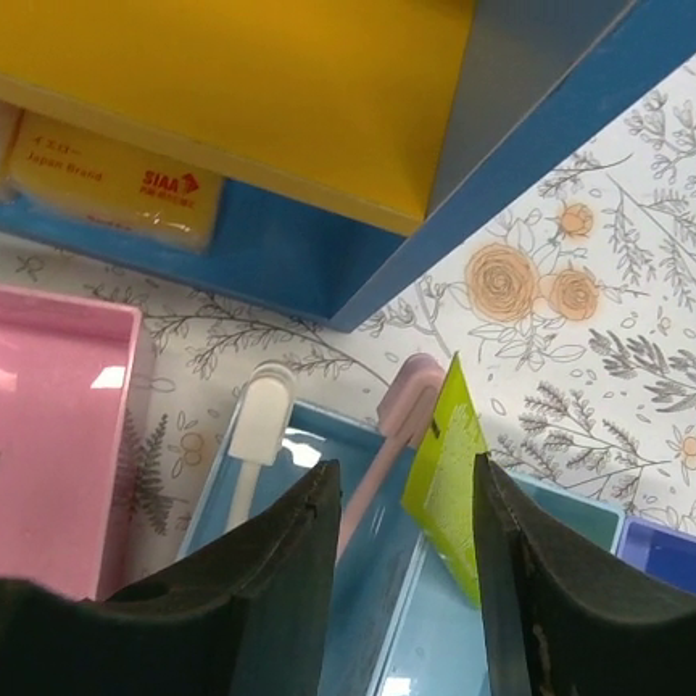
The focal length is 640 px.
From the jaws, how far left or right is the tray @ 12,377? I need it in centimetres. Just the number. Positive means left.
15.4
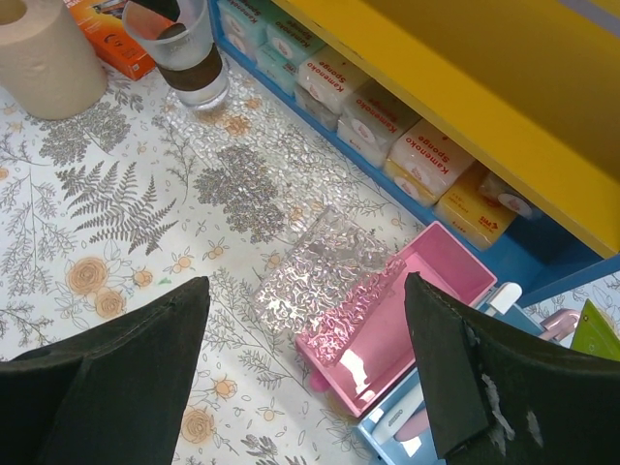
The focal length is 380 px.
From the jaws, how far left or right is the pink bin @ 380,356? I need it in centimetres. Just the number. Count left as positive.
-6.8
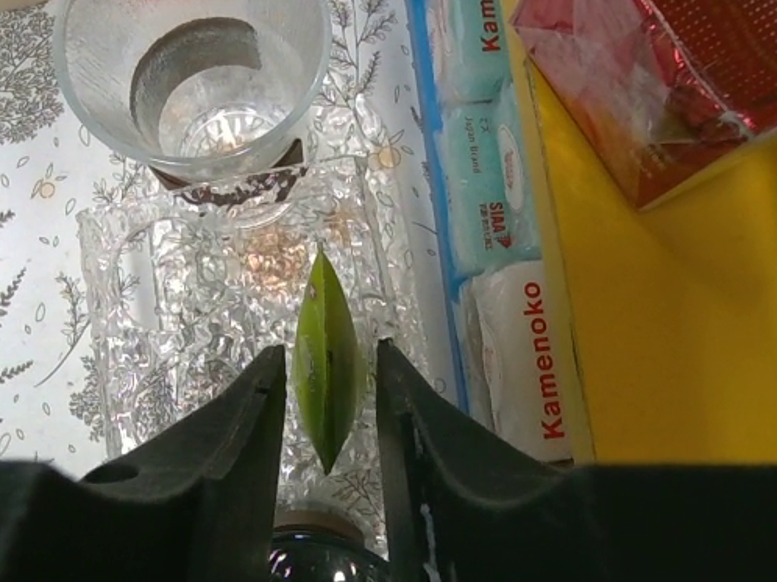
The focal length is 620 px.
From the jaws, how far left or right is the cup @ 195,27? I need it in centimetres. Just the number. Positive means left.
5.2
